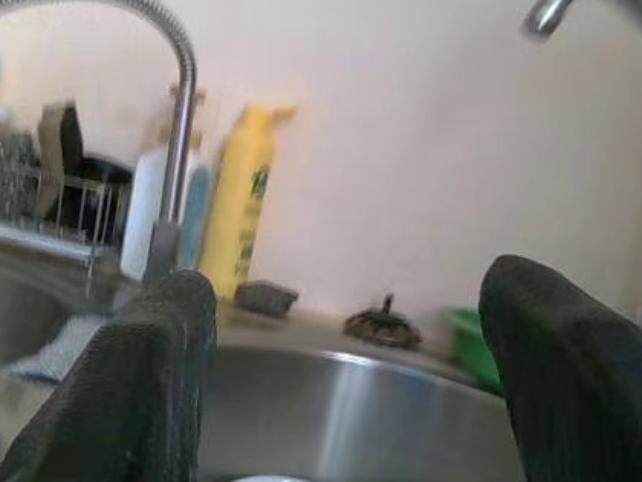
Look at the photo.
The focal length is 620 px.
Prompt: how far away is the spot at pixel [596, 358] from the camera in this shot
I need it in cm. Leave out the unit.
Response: 6.9

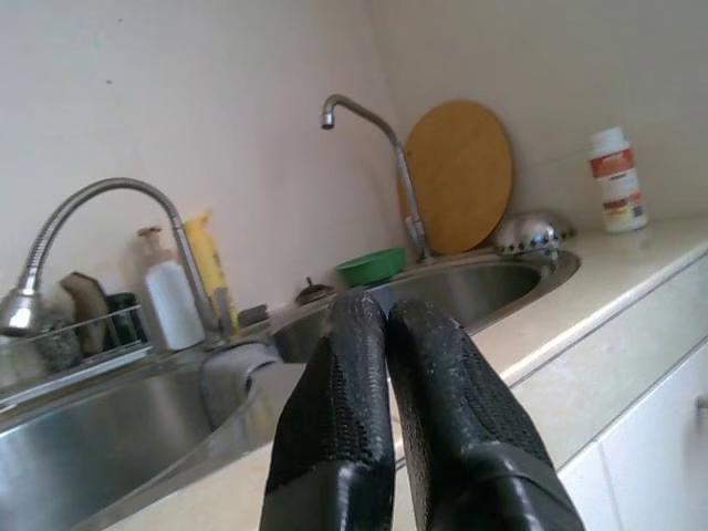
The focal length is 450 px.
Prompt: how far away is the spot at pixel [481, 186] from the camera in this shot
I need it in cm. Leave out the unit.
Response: 82.0

